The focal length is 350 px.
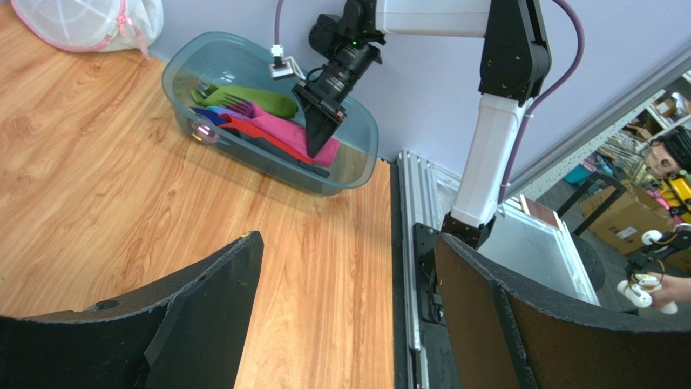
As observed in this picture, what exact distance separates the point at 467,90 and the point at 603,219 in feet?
10.07

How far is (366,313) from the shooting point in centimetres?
53.7

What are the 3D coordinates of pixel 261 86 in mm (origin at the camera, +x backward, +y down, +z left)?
(-678, -217, 172)

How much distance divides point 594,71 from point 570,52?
71 mm

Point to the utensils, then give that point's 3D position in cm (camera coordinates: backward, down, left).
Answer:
(238, 101), at (-62.4, -17.1, 20.0)

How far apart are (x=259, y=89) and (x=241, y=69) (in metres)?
0.05

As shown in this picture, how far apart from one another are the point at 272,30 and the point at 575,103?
0.63 metres

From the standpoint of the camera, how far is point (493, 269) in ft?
0.34

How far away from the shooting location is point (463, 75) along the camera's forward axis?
69.7 cm

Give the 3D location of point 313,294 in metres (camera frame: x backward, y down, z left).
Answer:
(-0.511, 0.140, 0.053)

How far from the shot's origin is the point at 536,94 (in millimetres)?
464

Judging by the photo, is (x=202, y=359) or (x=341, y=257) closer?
(x=202, y=359)

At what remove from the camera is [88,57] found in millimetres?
552

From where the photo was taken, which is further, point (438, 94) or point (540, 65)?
point (438, 94)

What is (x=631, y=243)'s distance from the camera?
10.118 ft

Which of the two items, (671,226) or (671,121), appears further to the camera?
(671,121)

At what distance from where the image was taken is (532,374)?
0.07 metres

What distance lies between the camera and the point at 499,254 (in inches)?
31.09
